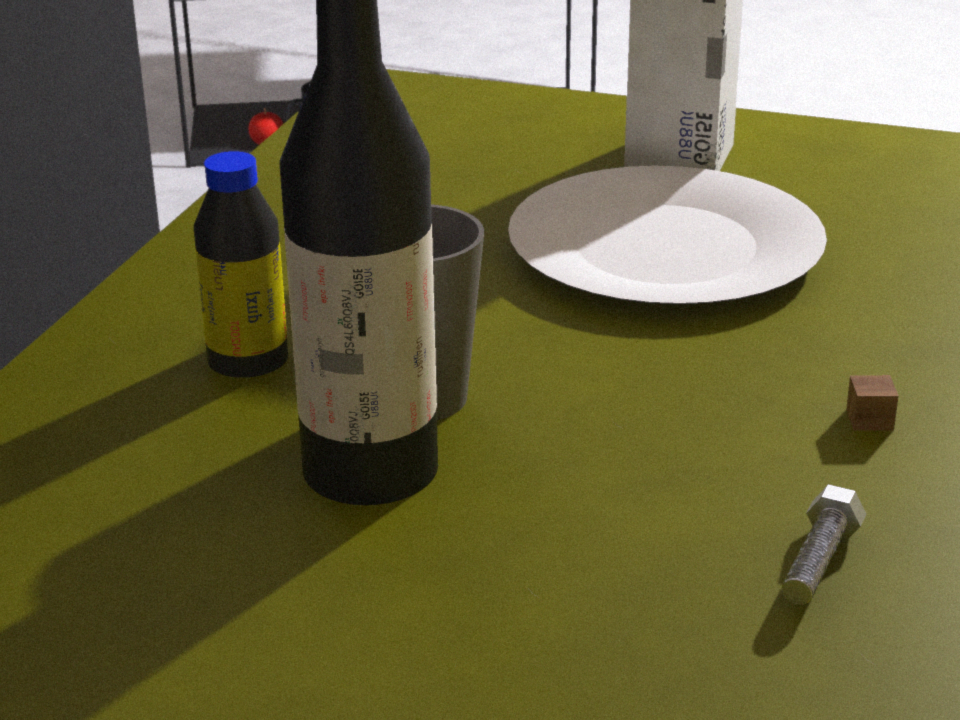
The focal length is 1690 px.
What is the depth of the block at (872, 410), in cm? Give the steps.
Real span ≈ 3.2 cm
Endpoints: (872, 375), (872, 430)
Span in pixels = 430 − 375 = 55 px
Distance = focal length × real span / span in pixels = 1690 × 3.2 / 55 = 98.3 cm
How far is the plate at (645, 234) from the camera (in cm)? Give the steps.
Real span ≈ 21.8 cm
Endpoints: (509, 234), (825, 234)
Span in pixels = 825 − 509 = 316 px
Distance = focal length × real span / span in pixels = 1690 × 21.8 / 316 = 116.6 cm
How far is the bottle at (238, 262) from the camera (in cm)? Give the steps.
Real span ≈ 13.8 cm
Endpoints: (228, 152), (250, 376)
Span in pixels = √((250 − 228)² + (376 − 152)²) = 225 px
Distance = focal length × real span / span in pixels = 1690 × 13.8 / 225 = 103.7 cm
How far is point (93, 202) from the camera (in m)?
1.553
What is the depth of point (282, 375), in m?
1.037
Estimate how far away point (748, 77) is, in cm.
324.9
